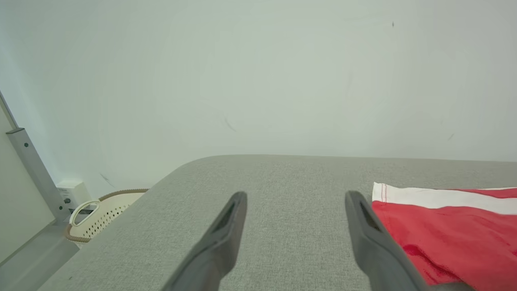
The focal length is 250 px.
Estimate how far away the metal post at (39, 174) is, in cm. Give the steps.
Actual size ≈ 28.2 cm
Opposite edges: (13, 129), (64, 217)
Apparent size = √((64 − 13)² + (217 − 129)²) = 102 px
Distance = focal length × actual size / apparent size = 250 × 28.2 / 102 = 69.1 cm
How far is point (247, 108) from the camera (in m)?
0.610
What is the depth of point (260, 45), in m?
0.551
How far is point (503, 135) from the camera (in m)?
0.564
